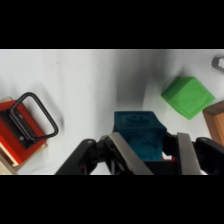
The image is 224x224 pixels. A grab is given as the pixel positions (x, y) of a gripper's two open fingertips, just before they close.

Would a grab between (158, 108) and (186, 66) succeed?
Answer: Yes

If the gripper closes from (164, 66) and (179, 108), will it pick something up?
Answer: No

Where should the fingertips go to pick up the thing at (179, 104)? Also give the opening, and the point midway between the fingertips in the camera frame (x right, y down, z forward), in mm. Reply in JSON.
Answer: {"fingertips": [[168, 114], [198, 78]], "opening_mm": 84, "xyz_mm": [138, -32, 237]}

